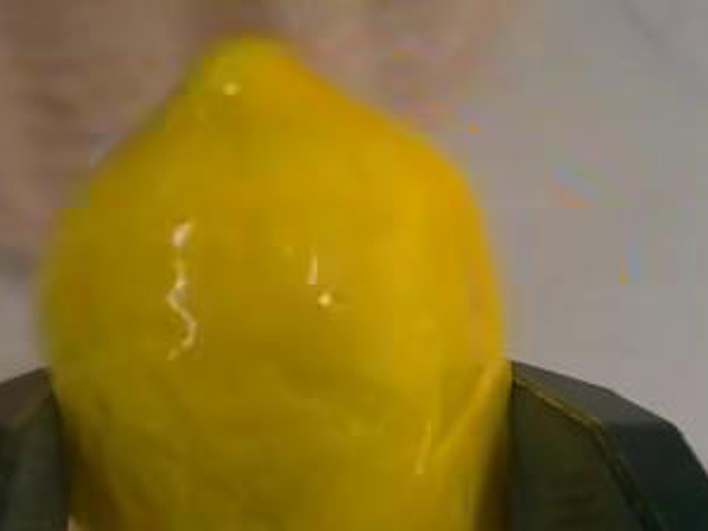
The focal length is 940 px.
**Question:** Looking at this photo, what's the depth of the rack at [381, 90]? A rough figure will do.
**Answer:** not in view

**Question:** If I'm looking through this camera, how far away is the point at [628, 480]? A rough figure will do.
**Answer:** 71 millimetres

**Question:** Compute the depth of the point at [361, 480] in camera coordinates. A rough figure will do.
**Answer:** 79 millimetres

